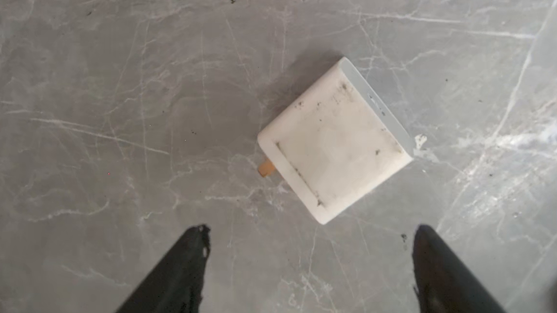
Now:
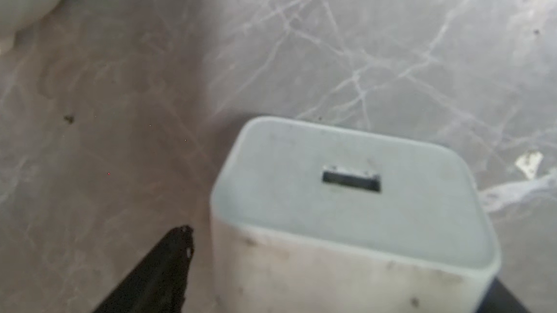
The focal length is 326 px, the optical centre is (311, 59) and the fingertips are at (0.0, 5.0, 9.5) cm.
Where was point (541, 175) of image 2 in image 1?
[422, 149]
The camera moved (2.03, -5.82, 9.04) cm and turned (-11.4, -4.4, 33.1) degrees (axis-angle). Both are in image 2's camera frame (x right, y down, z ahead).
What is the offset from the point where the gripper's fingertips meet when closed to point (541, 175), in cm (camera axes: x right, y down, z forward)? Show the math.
Same point in image 1: (422, 149)
Lens distortion: small
Corrected for the turn = (422, 149) rotated by (11.4, 4.4, -33.1) degrees = (462, 4)
Shift in y = 4 - 175 = -171 px
Pixels from centre = 4 - 59 = -55 px
Depth = (focal length × move down - pixels from centre × move ahead) / shift = (326 × (-5.82) - (-55) × 9.04) / (-171) = (-1897.32 - (-497.2)) / (-171) = -1400.12 / (-171) = 8.2 cm
Right of the camera ≈ 5.8 cm
Down from the camera ≈ 2.7 cm
From the fingertips = (right, down, depth) - fingertips = (5.8, 2.7, 8.2) - (0.0, 5.0, 9.5) = (5.8, -2.3, -1.3) cm
Between the fingers? no
